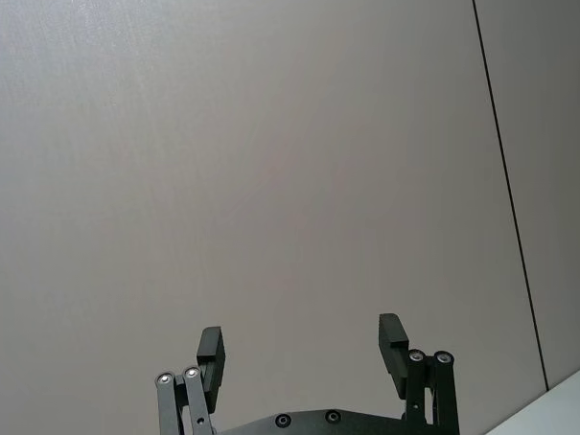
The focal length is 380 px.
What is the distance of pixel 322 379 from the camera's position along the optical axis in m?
0.384

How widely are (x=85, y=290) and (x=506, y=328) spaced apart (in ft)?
1.579

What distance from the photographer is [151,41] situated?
1.039 ft

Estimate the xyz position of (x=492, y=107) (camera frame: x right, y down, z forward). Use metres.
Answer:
(0.253, -0.137, 0.468)

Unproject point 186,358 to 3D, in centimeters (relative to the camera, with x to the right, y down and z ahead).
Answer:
(-9.1, 12.4, 33.3)

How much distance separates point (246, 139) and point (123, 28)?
13.8 cm

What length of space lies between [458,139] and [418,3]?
0.531ft

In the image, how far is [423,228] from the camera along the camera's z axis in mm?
429

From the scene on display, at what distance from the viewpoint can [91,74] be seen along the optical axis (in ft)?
0.987

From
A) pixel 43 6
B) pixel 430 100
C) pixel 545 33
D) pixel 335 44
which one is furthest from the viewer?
pixel 545 33

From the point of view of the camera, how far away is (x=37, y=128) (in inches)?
11.34

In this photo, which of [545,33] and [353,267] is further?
[545,33]

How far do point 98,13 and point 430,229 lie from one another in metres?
0.389

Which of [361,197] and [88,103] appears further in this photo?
[361,197]

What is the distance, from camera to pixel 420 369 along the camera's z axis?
15.2cm

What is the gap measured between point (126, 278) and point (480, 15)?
0.496m

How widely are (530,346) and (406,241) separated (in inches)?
9.76

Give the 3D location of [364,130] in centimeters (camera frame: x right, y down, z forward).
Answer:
(7.9, -9.2, 39.7)

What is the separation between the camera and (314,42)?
0.373 meters

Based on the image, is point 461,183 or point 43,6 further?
point 461,183

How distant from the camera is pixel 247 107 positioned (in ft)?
1.147

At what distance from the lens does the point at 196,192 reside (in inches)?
13.14

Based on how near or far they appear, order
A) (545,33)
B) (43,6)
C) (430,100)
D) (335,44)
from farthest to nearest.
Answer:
(545,33)
(430,100)
(335,44)
(43,6)
